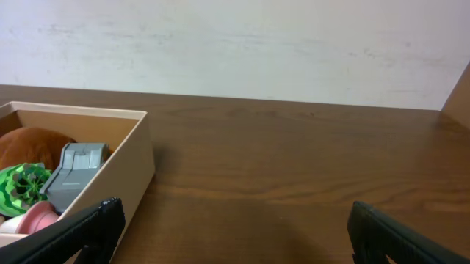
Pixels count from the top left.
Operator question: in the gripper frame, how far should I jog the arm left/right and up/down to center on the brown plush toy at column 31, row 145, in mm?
left by 231mm and down by 56mm
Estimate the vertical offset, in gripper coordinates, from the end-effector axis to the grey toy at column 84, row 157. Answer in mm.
down by 68mm
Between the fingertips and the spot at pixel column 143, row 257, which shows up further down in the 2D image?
the spot at pixel column 143, row 257
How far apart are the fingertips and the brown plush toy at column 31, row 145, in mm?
289mm
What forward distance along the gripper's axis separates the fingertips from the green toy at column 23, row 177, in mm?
120mm
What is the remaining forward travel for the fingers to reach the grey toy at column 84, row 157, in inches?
6in
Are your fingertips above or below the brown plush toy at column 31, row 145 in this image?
below
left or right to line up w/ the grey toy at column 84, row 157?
left
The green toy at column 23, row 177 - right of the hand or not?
no
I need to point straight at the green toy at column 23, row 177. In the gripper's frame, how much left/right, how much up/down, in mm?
left by 207mm and down by 67mm
